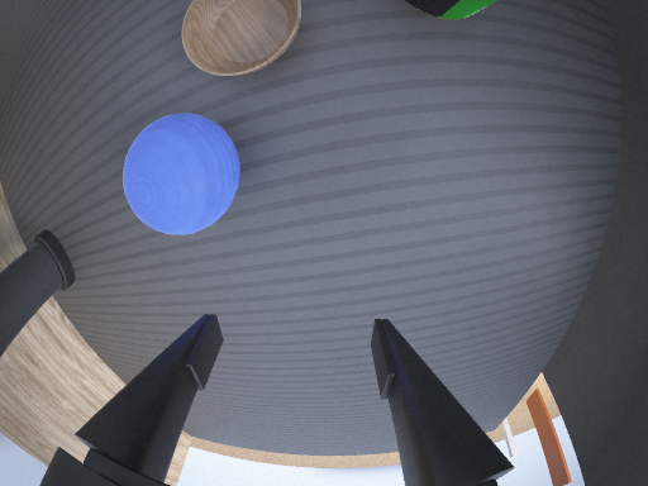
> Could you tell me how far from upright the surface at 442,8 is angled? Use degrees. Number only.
0
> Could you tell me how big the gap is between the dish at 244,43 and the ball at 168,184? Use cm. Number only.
2
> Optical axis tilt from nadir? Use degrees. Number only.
29
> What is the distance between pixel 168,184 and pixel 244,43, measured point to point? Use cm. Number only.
10
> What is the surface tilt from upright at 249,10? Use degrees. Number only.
90
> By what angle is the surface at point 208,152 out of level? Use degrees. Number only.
64
